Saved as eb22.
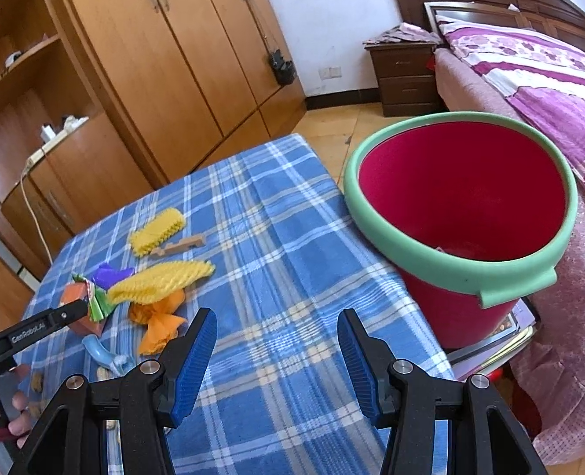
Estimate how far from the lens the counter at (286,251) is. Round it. The counter at (286,251) sits about 24 centimeters away.
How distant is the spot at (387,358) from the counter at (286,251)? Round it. Estimated: 17 centimeters.
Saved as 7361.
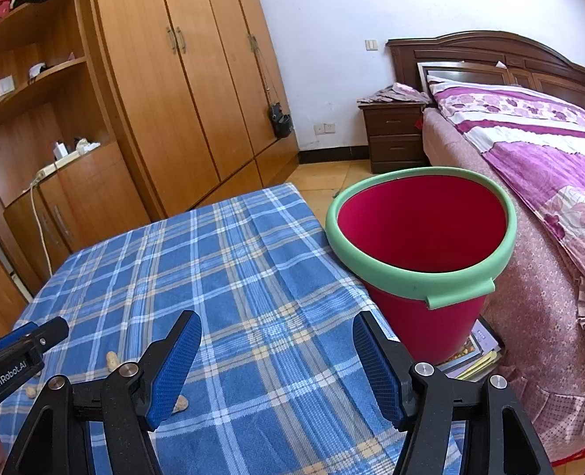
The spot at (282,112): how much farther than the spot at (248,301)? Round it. Just about 171 centimeters.
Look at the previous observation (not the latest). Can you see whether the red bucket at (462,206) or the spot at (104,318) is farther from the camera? The farther one is the red bucket at (462,206).
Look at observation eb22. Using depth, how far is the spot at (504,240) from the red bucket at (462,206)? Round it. Around 8 centimeters.
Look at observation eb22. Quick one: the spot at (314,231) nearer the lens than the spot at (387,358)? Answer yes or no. No.
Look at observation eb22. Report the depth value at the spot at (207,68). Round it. 103 centimeters from the camera.
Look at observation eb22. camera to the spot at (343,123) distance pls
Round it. Approximately 177 centimeters.
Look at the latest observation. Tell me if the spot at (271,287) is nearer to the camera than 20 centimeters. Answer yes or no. No.
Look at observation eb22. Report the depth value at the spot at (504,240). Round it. The spot at (504,240) sits about 31 centimeters away.
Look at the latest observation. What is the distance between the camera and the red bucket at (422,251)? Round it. Roughly 45 centimeters from the viewpoint.
